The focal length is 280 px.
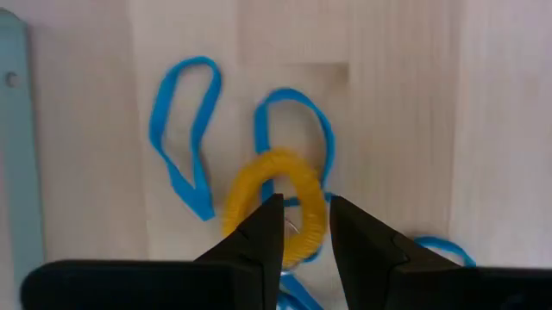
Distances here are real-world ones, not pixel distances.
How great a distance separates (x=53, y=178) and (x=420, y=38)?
0.162 metres

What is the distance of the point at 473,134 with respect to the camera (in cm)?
11.7

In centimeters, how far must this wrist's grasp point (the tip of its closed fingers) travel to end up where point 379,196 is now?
3.5

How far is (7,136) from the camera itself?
0.113m

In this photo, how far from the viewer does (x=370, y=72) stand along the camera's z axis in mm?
113

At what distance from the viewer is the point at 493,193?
0.120m

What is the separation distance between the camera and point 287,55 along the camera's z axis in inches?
4.40

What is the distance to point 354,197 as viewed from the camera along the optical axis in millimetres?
119

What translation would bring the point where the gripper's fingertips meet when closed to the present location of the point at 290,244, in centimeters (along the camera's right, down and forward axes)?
(-0.5, 1.5, 0.2)

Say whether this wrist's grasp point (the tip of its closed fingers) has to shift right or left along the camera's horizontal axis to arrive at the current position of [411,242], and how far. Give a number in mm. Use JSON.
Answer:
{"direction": "right", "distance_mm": 23}

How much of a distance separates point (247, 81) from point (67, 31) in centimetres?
7.4

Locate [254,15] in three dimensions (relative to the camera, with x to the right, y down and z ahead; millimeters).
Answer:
(-9, -57, 110)

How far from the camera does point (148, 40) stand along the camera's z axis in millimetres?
110

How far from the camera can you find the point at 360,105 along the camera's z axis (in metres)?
0.115

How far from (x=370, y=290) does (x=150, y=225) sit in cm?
9.2

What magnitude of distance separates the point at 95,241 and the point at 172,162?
4.9cm

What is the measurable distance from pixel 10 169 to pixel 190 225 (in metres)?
0.077

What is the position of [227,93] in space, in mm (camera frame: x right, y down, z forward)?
(-21, -26, 113)

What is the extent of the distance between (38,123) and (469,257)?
19.3cm

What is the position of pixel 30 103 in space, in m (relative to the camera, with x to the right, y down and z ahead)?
(-0.100, -0.022, 0.111)

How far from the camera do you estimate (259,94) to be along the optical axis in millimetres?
113

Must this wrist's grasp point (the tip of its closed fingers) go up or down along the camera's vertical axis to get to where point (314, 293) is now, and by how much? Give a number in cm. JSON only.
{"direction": "down", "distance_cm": 4.0}
